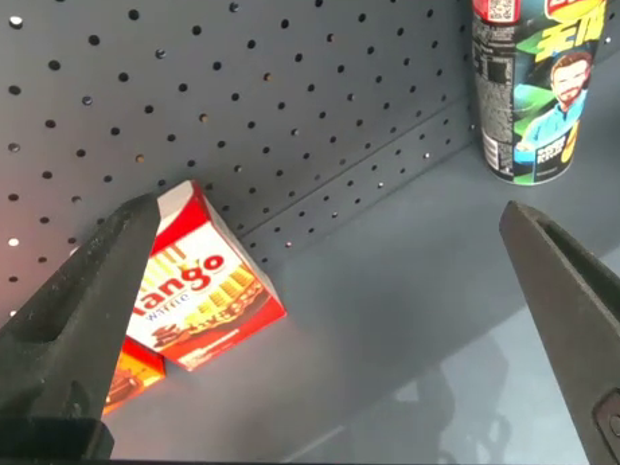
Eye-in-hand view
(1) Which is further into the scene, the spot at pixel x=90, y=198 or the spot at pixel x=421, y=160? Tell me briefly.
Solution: The more distant is the spot at pixel x=421, y=160.
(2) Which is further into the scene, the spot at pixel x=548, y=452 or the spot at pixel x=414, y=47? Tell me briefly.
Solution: The more distant is the spot at pixel x=414, y=47.
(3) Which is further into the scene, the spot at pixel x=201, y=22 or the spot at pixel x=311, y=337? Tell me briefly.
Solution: The more distant is the spot at pixel x=311, y=337.
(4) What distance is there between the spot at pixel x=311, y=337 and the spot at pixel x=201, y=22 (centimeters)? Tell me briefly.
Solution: 24.4 centimetres or so.
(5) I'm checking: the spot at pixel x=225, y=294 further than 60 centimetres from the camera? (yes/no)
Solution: No
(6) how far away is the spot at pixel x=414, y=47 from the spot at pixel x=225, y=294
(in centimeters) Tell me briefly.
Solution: roughly 23.4 centimetres
